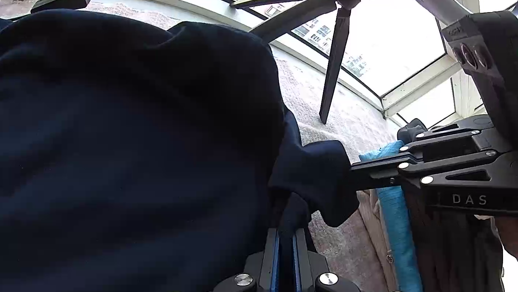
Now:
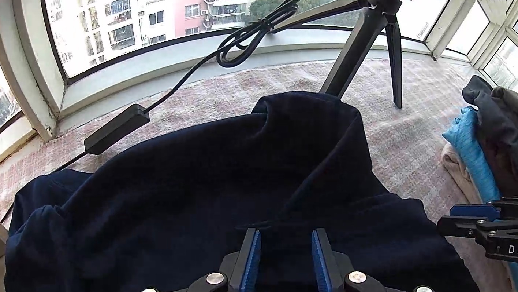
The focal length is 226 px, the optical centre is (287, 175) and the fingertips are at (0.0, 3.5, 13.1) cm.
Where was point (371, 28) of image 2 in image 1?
[315, 5]
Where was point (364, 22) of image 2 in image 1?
out of view
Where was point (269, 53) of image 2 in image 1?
[224, 23]
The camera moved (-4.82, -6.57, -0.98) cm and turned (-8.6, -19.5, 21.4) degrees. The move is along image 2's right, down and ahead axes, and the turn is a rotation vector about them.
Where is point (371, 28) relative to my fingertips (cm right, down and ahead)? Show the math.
In image 1: (315, 5)
Lens distortion: too large to triangulate
Estimated depth: about 13.9 cm
Right of the camera: about 6.5 cm
Down from the camera: about -11.4 cm
Offset = (right, down, depth) - fingertips = (6.5, -11.4, 13.9) - (0.0, 3.5, 13.1) = (6.5, -14.9, 0.8) cm
If I closed now, would that point be between the fingertips? no
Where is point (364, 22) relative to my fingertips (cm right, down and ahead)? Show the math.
In image 1: out of view, so can't triangulate
Estimated depth: about 13.8 cm
Right of the camera: about 5.9 cm
Down from the camera: about -11.7 cm
Offset = (right, down, depth) - fingertips = (5.9, -11.7, 13.8) - (0.0, 3.5, 13.1) = (5.9, -15.2, 0.7) cm
If I closed now, would that point be between the fingertips? no
